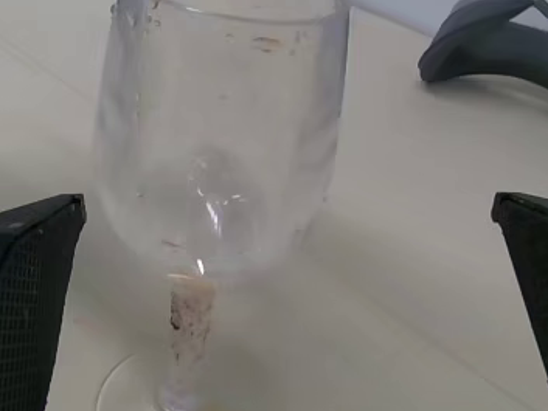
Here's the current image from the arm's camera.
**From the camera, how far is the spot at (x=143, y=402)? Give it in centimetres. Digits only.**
24.9

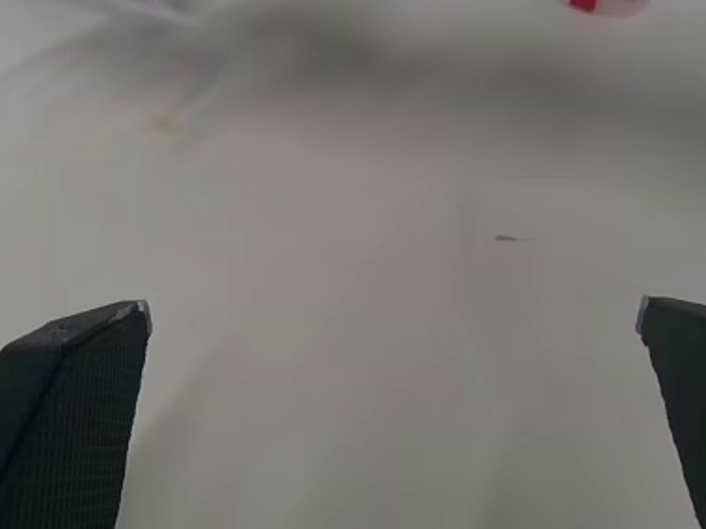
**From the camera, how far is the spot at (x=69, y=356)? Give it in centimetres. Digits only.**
7.6

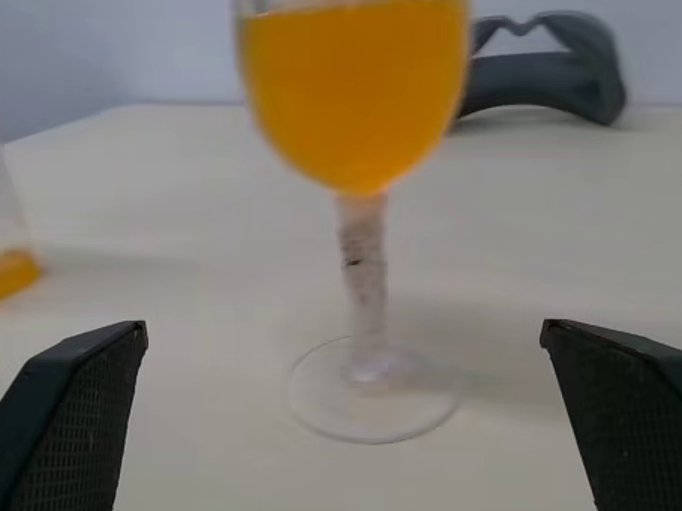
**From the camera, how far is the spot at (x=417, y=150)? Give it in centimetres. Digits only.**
18.0

